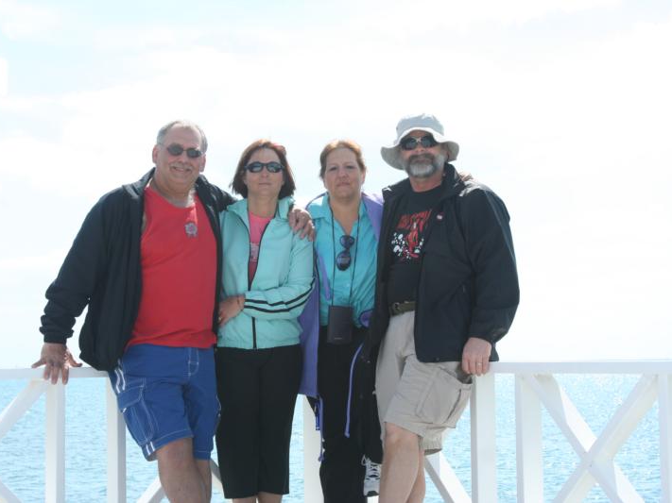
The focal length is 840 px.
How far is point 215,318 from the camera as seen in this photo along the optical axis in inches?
151

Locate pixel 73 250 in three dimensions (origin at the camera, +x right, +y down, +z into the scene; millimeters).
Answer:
(-1148, -4, 3650)

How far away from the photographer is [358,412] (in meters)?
3.98

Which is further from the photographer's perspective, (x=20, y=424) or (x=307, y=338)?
(x=20, y=424)

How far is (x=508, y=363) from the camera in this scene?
3662 mm

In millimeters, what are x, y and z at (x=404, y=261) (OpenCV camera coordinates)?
(308, 46, 3759)

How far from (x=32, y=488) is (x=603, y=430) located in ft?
83.8

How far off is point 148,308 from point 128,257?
25cm

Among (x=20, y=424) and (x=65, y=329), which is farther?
(x=20, y=424)

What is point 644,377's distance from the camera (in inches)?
127

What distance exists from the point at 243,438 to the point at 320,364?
1.68 ft

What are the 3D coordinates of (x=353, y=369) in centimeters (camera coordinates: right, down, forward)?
(8, 56, 398)

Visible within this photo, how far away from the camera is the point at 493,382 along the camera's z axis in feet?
12.6

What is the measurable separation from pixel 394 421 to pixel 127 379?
1.18 metres

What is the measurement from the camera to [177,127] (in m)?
3.92

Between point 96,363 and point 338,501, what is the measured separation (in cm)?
136

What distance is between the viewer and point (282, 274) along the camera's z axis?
156 inches

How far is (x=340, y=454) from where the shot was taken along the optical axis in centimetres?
411

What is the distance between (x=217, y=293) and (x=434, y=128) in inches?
49.5

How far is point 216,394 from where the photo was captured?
386 cm
